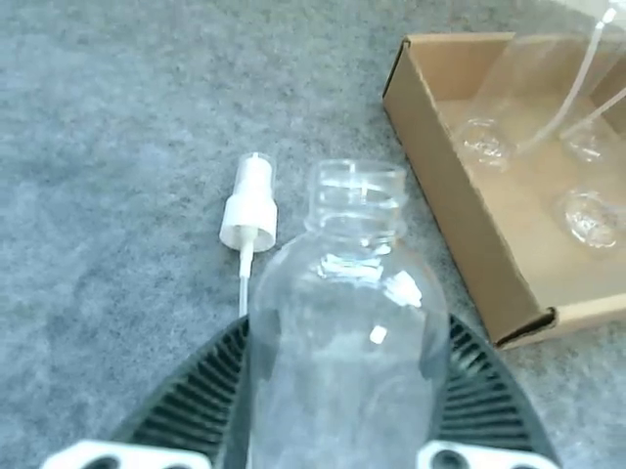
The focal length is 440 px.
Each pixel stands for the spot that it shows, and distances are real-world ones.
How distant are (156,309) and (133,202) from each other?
51 millimetres

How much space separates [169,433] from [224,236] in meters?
0.10

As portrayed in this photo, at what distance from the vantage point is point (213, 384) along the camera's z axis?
9.4 centimetres

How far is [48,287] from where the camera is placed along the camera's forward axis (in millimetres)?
168

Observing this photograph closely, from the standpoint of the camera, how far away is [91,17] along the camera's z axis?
9.79 inches

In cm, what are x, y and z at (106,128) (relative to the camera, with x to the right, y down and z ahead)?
(-10.4, -5.1, 21.0)

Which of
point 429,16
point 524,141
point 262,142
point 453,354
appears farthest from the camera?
point 429,16

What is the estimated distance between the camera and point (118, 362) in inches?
6.25

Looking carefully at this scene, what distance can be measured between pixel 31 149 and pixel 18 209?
0.107 ft

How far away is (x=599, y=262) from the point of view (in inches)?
8.67

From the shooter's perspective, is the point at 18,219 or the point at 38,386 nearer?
the point at 38,386

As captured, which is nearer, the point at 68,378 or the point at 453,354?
the point at 453,354

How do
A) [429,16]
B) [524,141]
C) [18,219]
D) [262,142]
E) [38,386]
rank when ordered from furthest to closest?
[429,16]
[524,141]
[262,142]
[18,219]
[38,386]

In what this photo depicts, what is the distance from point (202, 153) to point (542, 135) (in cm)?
19.2

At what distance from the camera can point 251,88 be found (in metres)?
0.24

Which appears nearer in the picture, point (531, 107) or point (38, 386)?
point (38, 386)

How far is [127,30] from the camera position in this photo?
0.813 feet

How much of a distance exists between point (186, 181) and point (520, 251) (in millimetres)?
163

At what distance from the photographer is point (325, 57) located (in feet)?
0.87

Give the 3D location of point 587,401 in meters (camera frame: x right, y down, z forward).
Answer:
(0.110, 0.070, 0.186)

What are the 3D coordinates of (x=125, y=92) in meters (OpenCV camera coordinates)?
(-0.101, -0.072, 0.225)

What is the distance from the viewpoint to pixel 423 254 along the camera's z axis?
20.5 centimetres
